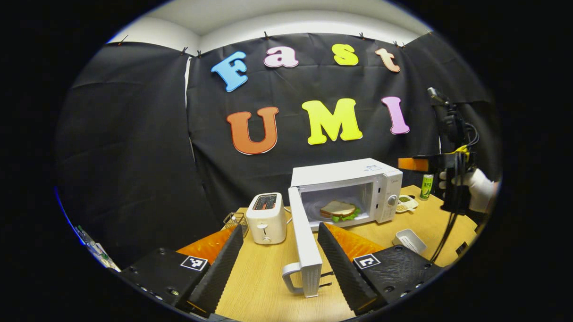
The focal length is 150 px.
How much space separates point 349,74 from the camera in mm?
769

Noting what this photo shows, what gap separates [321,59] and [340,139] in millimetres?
624

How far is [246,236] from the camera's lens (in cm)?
53.3

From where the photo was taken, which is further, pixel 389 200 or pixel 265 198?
pixel 265 198

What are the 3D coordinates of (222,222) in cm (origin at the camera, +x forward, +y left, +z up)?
(89.5, 43.9, -48.1)

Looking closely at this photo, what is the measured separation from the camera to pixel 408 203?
526 mm

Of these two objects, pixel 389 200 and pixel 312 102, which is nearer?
pixel 389 200

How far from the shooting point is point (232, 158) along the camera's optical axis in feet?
2.715

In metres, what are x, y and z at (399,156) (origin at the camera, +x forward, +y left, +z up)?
(0.792, -0.747, 0.037)

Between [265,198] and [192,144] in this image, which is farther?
[192,144]

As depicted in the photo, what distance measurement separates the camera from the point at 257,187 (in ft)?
2.808

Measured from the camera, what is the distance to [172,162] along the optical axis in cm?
62.3

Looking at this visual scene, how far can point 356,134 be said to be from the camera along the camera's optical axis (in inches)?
32.61

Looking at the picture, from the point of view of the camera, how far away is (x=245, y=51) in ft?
2.421

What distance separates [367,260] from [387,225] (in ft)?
1.902

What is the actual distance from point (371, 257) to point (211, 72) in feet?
3.766

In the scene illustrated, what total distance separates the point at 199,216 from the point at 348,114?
3.712ft

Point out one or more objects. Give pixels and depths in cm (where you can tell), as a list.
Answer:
- white tray (409, 240)
- white toaster (266, 218): 45.1 cm
- white microwave oven (355, 178): 45.2 cm
- small wire basket (236, 221)
- wooden table (260, 282)
- green can (426, 186)
